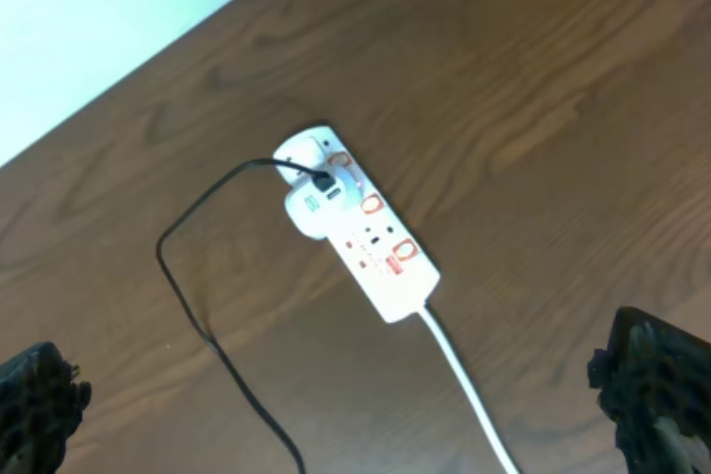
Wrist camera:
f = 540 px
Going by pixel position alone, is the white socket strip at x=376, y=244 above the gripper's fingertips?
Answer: Yes.
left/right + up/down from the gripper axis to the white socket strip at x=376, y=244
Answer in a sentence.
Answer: The gripper should go 52 millimetres right and 194 millimetres down.
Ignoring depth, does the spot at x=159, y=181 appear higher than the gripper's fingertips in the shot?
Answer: Yes.
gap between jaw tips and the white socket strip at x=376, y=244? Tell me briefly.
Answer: About 408 millimetres.
